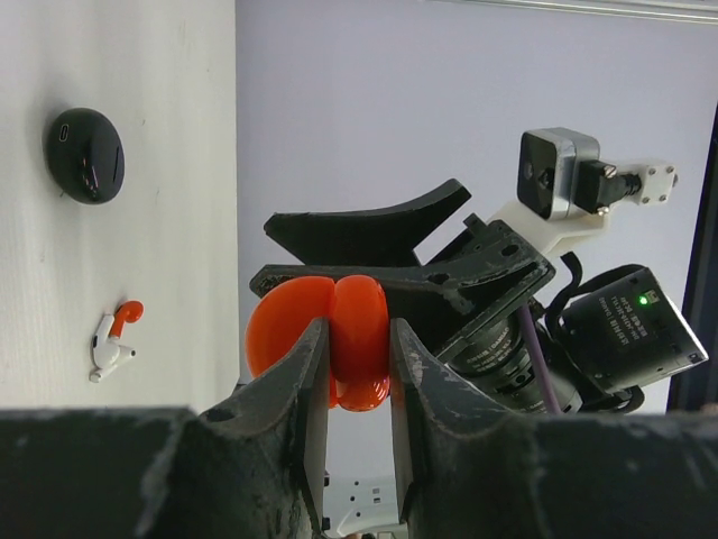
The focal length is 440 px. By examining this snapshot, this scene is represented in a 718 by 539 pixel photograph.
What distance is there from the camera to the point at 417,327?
0.196 m

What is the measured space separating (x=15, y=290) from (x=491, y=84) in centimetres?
79.4

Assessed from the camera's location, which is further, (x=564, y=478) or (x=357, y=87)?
(x=357, y=87)

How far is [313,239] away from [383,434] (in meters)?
0.703

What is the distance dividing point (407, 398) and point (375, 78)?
2.545 ft

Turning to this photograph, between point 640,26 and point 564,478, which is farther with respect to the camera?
point 640,26

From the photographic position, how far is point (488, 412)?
7.3 cm

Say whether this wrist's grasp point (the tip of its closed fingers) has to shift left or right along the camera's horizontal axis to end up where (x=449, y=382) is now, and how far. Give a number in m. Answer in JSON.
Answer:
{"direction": "right", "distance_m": 0.020}

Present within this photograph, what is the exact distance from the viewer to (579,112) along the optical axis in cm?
81.8

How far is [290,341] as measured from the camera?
15.1cm

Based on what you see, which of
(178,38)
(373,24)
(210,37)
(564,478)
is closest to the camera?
(564,478)

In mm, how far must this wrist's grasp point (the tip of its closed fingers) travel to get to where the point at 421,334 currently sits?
56

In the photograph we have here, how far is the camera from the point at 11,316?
18.7 cm

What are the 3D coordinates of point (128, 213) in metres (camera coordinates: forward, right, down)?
(0.303, -0.166, -0.038)

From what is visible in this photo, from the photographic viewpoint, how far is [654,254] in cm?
88.2

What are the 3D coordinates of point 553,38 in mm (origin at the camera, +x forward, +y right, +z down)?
(791, 342, -419)

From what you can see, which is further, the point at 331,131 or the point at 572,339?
the point at 331,131

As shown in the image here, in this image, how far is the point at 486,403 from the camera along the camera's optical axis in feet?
0.263

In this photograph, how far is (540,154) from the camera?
22.5 centimetres

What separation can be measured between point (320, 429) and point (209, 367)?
0.476 metres

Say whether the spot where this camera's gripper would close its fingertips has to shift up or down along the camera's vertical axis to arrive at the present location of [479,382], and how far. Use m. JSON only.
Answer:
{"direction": "down", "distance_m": 0.045}

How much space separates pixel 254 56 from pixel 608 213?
0.705 meters

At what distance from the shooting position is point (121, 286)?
0.294m

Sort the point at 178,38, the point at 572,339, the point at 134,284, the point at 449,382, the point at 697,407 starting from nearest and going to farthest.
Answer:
the point at 449,382 → the point at 572,339 → the point at 134,284 → the point at 178,38 → the point at 697,407

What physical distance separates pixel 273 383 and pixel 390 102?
30.13 inches

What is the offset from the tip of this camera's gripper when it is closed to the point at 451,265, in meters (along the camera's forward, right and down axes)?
(0.047, 0.040, -0.021)

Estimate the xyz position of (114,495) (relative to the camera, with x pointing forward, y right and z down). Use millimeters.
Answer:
(31, -18, 16)
